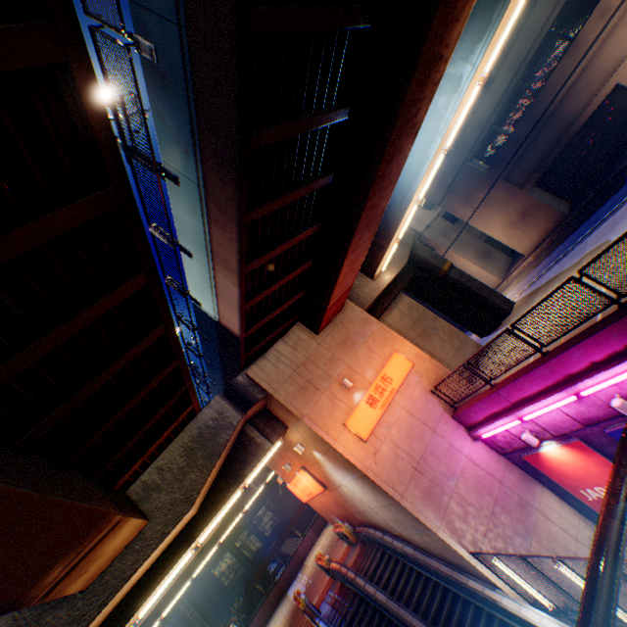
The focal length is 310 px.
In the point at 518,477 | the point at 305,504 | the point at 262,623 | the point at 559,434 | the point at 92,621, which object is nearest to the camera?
the point at 92,621

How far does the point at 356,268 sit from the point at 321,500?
1406 cm

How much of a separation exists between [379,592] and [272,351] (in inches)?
399

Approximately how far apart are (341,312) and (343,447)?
6.42m

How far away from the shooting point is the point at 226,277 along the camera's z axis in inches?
362

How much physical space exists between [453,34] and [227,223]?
648cm

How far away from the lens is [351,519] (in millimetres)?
17000

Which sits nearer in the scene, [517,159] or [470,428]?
[470,428]

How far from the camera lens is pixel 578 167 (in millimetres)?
23375

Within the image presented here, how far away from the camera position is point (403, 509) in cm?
1147

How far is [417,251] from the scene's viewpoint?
21.1 meters

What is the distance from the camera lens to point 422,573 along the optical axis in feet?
41.5

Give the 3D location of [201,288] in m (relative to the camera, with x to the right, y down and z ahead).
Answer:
(-3.84, -0.85, 10.72)

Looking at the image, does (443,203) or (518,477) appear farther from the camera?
(443,203)

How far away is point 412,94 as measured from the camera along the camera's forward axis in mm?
7008

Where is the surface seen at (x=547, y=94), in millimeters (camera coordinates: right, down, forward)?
(15430, -14460, 20703)

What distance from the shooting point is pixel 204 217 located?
7.97 meters

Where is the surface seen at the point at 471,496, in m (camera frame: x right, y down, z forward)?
(5.95, 6.87, 11.79)

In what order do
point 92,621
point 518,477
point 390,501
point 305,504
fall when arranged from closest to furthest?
point 92,621 < point 390,501 < point 518,477 < point 305,504

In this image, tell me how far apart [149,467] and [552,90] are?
3063cm

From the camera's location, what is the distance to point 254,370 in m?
13.1

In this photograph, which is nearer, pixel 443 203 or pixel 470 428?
pixel 470 428

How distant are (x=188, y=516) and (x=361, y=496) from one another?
22.9 feet
